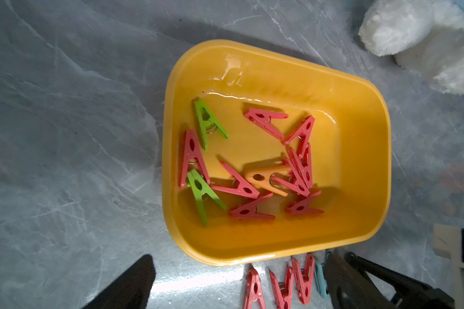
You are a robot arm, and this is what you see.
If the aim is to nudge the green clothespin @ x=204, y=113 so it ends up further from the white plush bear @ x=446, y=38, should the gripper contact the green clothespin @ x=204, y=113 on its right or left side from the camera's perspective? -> Right.
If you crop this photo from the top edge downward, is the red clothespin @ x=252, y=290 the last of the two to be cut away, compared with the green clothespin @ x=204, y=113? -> Yes.
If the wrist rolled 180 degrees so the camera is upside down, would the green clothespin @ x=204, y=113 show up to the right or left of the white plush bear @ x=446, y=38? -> Right.
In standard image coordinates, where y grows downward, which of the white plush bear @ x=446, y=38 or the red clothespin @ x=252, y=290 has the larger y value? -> The red clothespin.
